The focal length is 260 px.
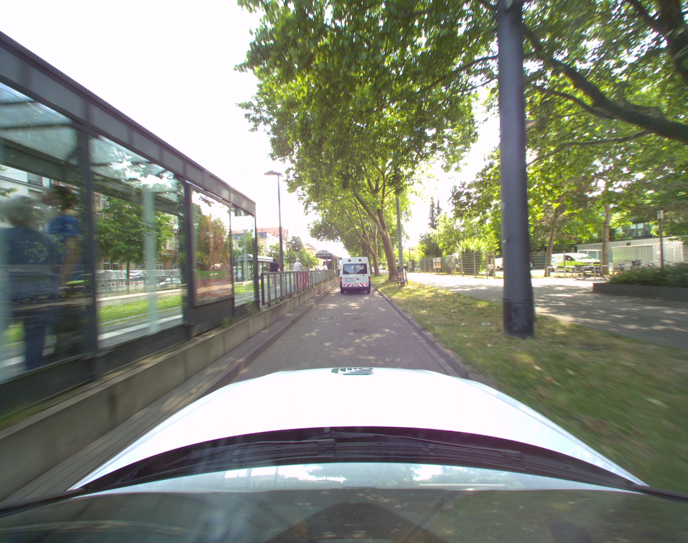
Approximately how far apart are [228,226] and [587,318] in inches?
308

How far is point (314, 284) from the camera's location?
15346 millimetres

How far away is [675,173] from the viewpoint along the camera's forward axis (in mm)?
7958

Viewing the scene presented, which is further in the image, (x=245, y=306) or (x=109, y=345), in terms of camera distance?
(x=245, y=306)

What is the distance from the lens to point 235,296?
5.23m

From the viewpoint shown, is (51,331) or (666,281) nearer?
(51,331)

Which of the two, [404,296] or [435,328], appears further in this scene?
[404,296]

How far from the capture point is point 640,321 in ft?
16.6

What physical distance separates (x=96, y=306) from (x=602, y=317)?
8.50 meters

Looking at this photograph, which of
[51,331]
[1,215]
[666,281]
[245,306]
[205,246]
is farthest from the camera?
[666,281]

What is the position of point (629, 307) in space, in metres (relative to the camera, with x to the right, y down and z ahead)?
(6.76, 0.90, 6.20)

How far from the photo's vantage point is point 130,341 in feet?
9.27

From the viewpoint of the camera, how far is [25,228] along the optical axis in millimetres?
2242

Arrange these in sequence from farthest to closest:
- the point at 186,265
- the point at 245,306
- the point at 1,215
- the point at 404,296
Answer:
1. the point at 404,296
2. the point at 245,306
3. the point at 186,265
4. the point at 1,215

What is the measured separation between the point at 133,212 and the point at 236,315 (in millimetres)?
29941

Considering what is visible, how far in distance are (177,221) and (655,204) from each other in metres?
34.1

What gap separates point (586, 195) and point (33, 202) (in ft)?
84.8

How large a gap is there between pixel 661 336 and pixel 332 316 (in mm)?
7030

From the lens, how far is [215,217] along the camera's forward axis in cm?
468

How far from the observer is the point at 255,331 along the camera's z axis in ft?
18.6

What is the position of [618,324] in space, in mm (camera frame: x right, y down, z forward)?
(5226, 1047, 4980)

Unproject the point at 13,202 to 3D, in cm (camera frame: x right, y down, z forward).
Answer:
(-272, -54, 209)

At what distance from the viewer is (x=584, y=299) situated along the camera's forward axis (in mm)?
7724
